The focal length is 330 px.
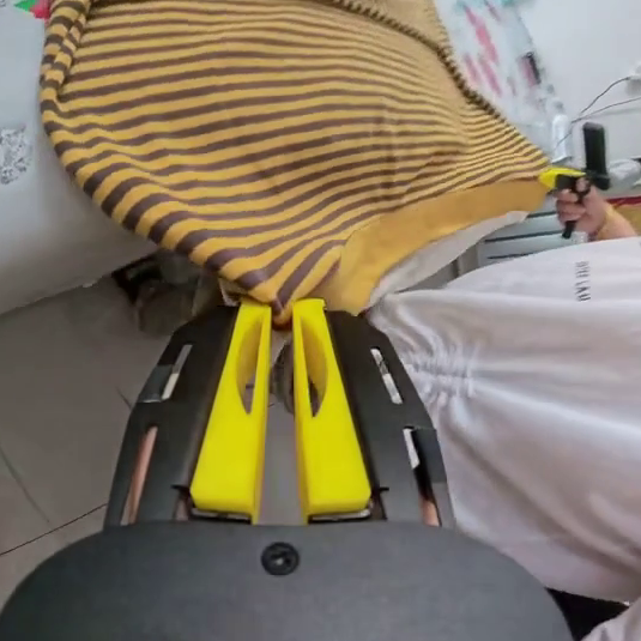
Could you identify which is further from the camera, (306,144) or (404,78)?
(404,78)

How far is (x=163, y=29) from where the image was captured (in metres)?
0.167

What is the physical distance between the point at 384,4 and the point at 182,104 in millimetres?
360

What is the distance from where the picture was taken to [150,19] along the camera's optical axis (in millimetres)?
159

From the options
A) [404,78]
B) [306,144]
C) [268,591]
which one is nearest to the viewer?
[268,591]

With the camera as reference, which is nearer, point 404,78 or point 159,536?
point 159,536

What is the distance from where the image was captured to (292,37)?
0.240 meters

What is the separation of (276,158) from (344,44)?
184 millimetres

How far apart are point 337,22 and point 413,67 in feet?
0.448

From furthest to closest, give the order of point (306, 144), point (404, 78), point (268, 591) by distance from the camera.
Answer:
point (404, 78)
point (306, 144)
point (268, 591)

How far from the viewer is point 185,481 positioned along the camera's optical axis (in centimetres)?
6.3

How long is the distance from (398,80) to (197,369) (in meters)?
0.406

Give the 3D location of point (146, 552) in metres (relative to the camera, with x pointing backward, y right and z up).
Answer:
(-0.045, -0.029, -0.041)

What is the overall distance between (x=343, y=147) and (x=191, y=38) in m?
0.156

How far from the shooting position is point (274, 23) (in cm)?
22.7

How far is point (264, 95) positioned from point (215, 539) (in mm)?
273

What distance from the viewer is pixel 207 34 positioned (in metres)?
0.190

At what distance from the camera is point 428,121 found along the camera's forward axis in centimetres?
36.5

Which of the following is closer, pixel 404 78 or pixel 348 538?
pixel 348 538

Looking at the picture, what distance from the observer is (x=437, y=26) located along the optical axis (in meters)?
0.420

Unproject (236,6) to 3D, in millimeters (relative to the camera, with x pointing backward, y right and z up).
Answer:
(-208, -68, 274)

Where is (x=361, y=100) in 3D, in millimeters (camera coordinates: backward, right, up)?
(-285, 44, 214)

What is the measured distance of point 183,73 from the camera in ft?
0.590
